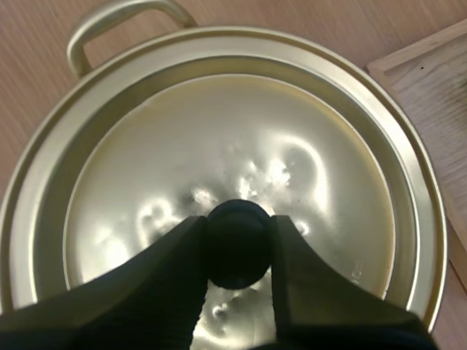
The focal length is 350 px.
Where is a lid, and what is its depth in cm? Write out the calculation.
Pixel: (203, 117)
Opposite edges: (19, 164), (434, 181)
Apparent size = sqrt((434 - 19)^2 + (181 - 164)^2) = 415 px
Real size: about 16.4 cm
Distance = focal length * real size / apparent size = 350 * 16.4 / 415 = 13.8 cm
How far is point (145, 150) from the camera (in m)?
0.138
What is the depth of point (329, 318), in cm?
5.6
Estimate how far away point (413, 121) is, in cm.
21.7
